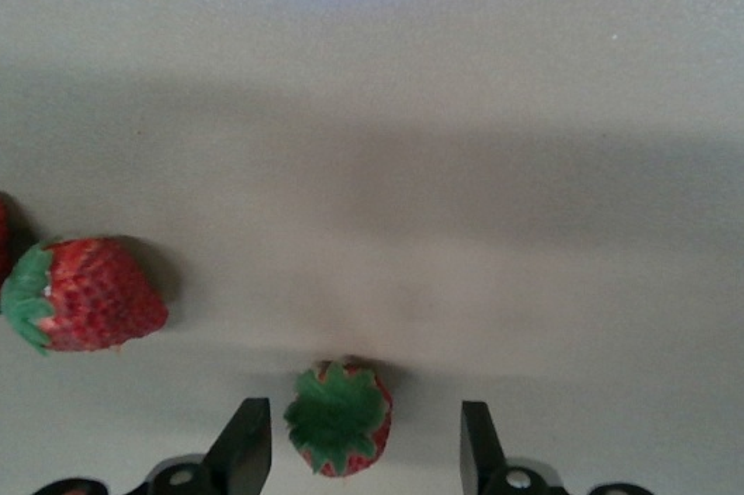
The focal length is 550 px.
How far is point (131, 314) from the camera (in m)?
0.146
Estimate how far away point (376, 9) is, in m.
0.135
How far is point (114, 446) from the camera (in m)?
0.180
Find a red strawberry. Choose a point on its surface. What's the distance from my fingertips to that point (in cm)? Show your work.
Where the fingertips would meet: pixel (368, 428), depth ≈ 16.4 cm
Red strawberry: pixel (78, 294), depth ≈ 13.5 cm
Forward = object depth - fingertip depth = 13.5 - 16.4 = -2.9 cm
Right of the fingertips ≈ -7.1 cm
Down from the fingertips ≈ -4.4 cm
Distance = sqrt(forward^2 + right^2 + down^2) = sqrt((-2.9)^2 + (-7.1)^2 + (-4.4)^2) = 8.8 cm
